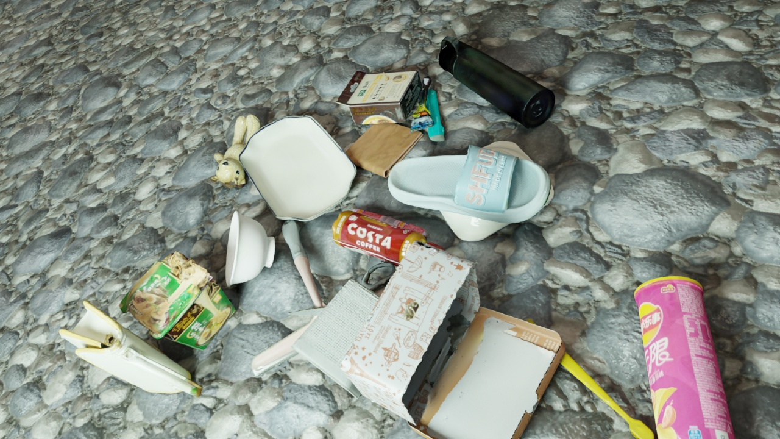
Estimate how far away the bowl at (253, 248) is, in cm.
88.3
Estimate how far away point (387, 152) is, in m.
0.972
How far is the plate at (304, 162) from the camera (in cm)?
99.0
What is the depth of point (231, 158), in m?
1.029
